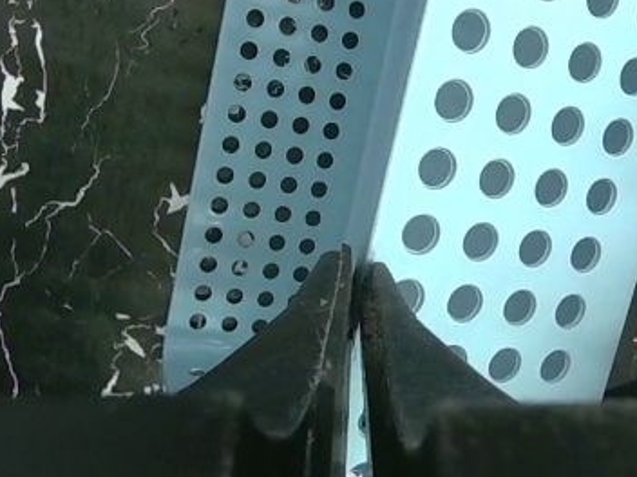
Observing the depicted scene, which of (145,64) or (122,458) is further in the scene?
(145,64)

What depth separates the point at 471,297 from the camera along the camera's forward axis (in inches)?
6.15

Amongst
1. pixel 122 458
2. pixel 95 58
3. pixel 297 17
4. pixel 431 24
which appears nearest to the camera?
pixel 122 458

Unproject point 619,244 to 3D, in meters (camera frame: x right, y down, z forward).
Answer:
(0.071, 0.001, 0.162)

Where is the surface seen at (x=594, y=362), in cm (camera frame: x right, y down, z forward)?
(6.7, 3.0, 17.1)

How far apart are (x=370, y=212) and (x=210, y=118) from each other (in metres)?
0.173

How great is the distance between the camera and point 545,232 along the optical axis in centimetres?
15.6

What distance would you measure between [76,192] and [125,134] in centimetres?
3.5

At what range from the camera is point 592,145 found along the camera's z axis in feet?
0.499

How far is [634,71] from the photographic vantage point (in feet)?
0.495

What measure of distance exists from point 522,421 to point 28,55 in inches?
12.59

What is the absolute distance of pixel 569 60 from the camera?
14.5cm

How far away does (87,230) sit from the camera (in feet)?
1.103

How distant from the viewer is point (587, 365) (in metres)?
0.170

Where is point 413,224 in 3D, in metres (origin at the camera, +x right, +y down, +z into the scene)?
(0.020, -0.003, 0.147)

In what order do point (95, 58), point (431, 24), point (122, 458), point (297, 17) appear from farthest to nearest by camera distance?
point (95, 58), point (297, 17), point (431, 24), point (122, 458)

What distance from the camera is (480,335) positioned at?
16.0 cm

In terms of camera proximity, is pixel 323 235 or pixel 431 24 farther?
pixel 323 235

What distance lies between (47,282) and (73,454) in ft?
1.072

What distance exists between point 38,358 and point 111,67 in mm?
142

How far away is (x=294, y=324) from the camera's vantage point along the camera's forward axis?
10.2cm

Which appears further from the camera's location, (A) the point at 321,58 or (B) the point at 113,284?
(B) the point at 113,284

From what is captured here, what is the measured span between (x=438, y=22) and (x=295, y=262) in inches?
8.04
